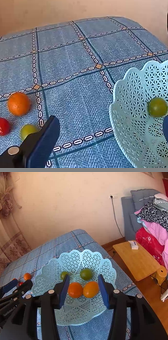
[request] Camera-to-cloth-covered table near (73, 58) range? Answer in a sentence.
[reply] It's about 34.7 centimeters away.
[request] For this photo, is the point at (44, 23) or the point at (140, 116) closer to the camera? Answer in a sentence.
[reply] The point at (140, 116) is the nearer one.
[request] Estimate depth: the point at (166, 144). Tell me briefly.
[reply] Roughly 18.6 centimeters.
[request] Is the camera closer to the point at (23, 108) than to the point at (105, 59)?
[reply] Yes
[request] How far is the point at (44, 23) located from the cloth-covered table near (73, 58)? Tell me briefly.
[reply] About 85.8 centimeters apart.
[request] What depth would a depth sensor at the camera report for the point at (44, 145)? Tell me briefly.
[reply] Roughly 8.8 centimeters.
